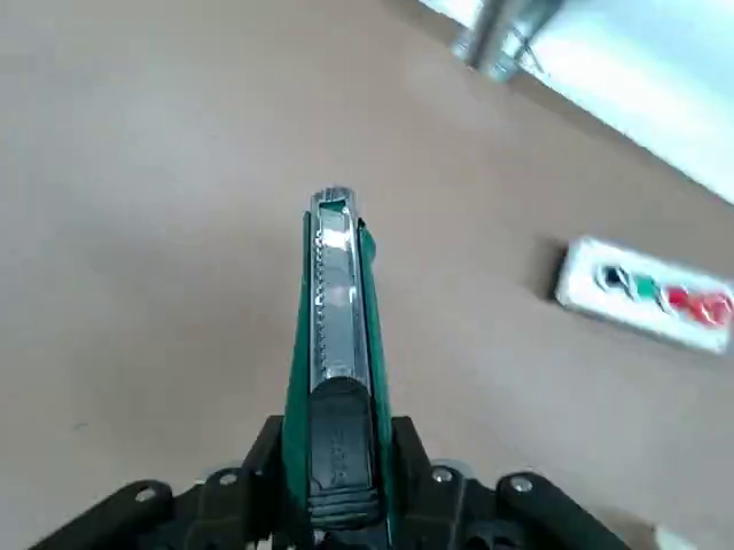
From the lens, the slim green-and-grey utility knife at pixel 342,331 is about 16.1 cm away.
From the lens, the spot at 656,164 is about 54.6 cm away.
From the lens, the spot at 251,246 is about 55.3 cm away.
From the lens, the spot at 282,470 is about 13.1 cm away.
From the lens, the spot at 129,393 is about 54.0 cm away.
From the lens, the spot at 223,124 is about 56.9 cm away.
